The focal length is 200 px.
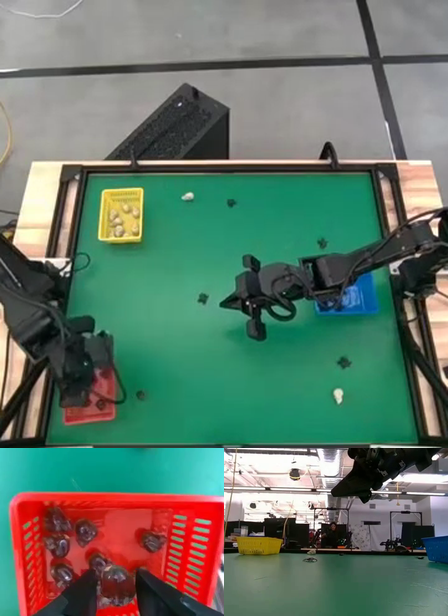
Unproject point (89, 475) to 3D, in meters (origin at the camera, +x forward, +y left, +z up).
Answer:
(0.165, 0.019, 0.046)

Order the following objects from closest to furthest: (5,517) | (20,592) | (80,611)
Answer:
(80,611), (20,592), (5,517)

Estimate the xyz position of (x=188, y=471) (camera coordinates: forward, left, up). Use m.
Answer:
(0.206, -0.075, 0.059)

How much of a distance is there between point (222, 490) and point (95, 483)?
0.146m

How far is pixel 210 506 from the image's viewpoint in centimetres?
14.9

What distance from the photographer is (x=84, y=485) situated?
0.539 ft

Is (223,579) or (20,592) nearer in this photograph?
(20,592)

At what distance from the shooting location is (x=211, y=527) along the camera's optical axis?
0.498ft

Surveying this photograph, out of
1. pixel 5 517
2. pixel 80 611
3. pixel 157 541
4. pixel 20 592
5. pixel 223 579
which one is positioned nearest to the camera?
pixel 80 611

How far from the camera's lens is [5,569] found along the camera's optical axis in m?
0.149

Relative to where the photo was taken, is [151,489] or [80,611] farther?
[151,489]

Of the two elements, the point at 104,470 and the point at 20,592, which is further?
the point at 104,470

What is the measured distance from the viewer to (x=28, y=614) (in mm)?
98

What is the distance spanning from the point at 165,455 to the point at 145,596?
147 mm

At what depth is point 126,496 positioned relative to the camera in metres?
0.108

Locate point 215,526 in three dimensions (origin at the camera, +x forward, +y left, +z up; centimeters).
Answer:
(14.9, -7.4, 0.4)

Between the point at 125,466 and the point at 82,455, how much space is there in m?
0.038

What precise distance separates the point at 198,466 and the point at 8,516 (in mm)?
184

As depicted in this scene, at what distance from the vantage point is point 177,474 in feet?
0.656

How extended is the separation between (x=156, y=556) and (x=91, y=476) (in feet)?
0.312

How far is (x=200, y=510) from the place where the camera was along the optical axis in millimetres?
157

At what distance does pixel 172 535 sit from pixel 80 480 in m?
0.095

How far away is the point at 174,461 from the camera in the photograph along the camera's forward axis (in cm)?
19.7
